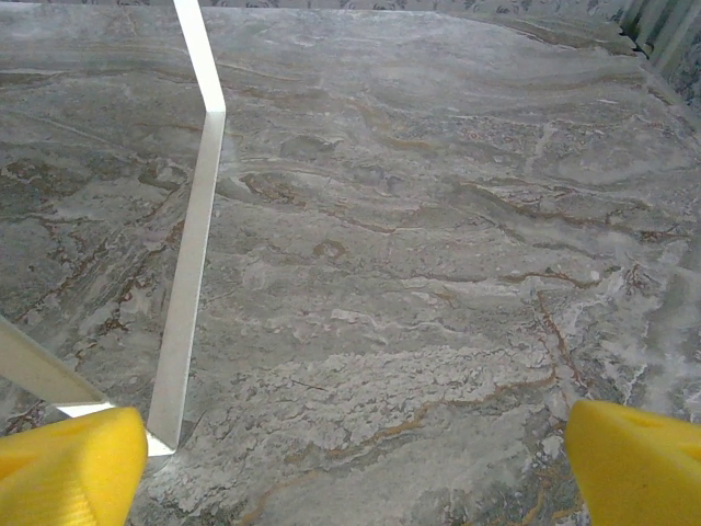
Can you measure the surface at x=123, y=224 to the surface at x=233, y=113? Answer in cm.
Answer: 10.2
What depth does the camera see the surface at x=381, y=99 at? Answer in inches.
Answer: 11.1
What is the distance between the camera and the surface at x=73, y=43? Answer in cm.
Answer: 31.7
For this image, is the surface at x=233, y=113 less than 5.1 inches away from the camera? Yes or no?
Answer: No.
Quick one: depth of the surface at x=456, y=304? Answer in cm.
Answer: 18.7
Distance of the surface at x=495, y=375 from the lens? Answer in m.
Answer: 0.167
